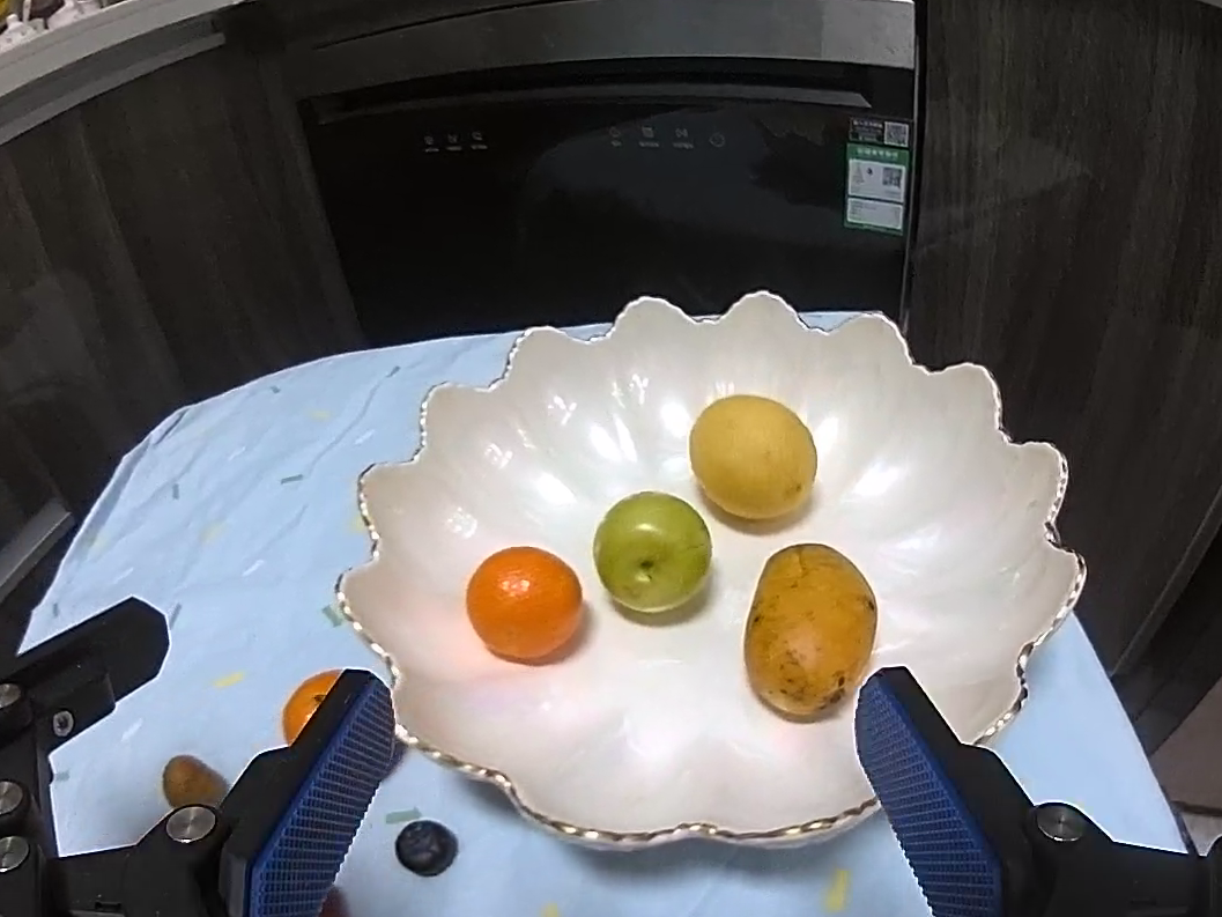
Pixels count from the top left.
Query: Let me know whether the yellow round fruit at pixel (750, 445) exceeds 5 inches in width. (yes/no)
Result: no
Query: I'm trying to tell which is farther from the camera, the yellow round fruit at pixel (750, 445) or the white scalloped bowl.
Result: the yellow round fruit
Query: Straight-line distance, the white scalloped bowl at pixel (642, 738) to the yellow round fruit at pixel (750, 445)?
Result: 5.0 inches
